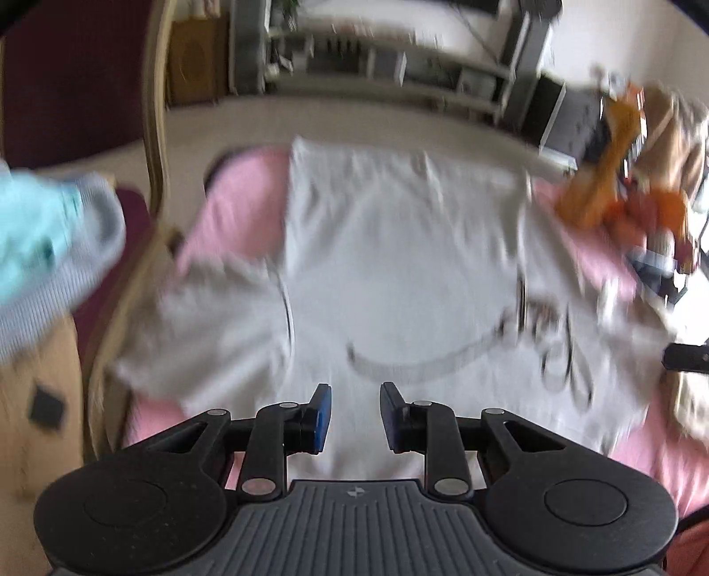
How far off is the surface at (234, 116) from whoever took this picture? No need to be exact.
54 inches
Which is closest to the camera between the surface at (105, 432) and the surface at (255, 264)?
The surface at (105, 432)
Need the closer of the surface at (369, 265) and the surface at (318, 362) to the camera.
The surface at (318, 362)
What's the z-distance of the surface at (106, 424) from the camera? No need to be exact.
7 inches
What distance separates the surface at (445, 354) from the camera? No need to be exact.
10 inches
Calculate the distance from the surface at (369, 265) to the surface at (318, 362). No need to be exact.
4 inches
